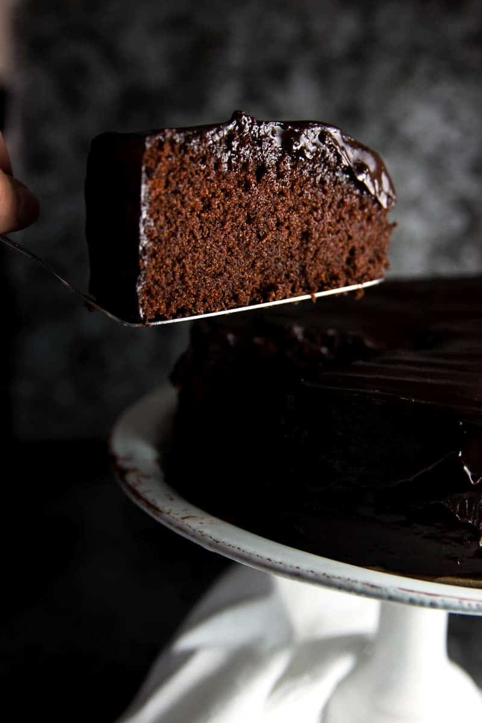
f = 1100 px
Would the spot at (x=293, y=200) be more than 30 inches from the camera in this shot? No
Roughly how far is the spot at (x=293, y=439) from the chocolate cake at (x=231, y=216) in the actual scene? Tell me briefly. It comes to 3.3 inches.
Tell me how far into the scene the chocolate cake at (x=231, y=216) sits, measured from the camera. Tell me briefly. Approximately 15.5 inches.
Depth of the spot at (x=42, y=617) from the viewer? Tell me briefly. 20.4 inches from the camera.
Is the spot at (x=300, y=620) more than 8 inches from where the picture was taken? Yes
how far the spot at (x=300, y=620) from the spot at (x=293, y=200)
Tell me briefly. Estimated: 6.8 inches.
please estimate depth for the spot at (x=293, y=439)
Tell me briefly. It's about 15.5 inches away.
